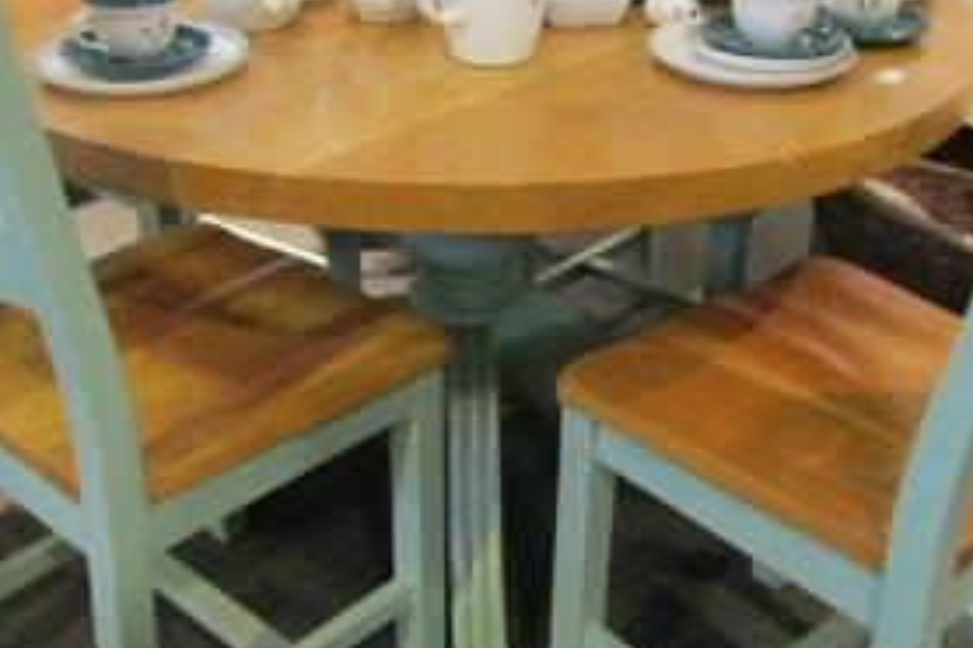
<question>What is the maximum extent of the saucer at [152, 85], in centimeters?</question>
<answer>Around 20.2 centimeters.</answer>
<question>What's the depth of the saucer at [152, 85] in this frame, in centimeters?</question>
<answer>Around 139.2 centimeters.</answer>
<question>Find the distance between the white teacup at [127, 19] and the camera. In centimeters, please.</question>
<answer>Around 141.0 centimeters.</answer>
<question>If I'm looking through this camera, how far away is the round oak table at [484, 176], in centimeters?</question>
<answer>Around 125.0 centimeters.</answer>
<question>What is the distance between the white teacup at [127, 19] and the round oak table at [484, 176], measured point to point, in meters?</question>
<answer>Around 0.407 meters.</answer>
